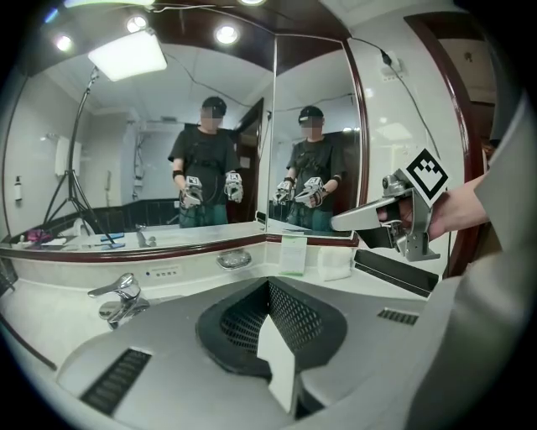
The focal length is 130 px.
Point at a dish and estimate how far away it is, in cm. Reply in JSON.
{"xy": [235, 260], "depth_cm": 37.8}
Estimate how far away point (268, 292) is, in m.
0.099
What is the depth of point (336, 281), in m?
0.390
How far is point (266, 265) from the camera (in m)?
0.494
